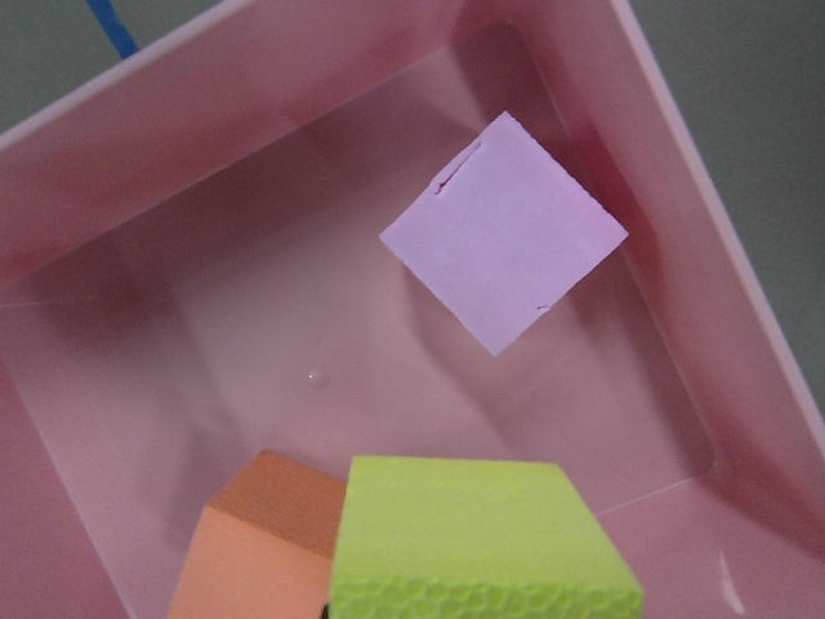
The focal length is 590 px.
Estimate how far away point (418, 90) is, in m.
0.27
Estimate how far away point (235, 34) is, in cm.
18.4
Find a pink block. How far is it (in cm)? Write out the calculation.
Pixel: (503, 232)
Edges: (438, 296), (567, 171)
Size in pixels = sqrt((567 - 438)**2 + (296 - 171)**2) = 180 px
True size ~ 6.1 cm
Depth = focal length * true size / size in pixels = 590 * 6.1 / 180 = 20.0 cm
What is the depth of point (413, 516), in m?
0.13
